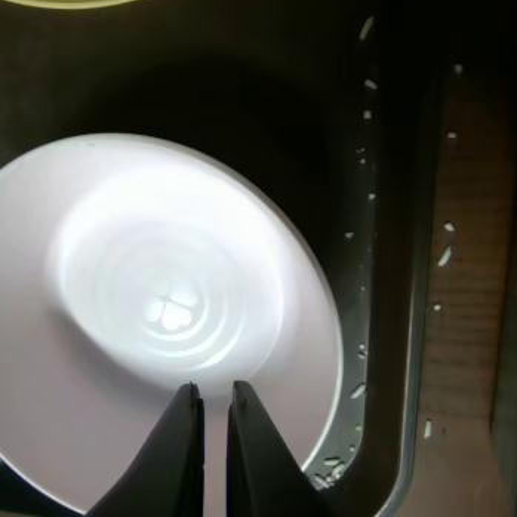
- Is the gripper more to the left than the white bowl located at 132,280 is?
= No
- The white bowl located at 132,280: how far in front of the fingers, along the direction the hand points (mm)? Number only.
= 85
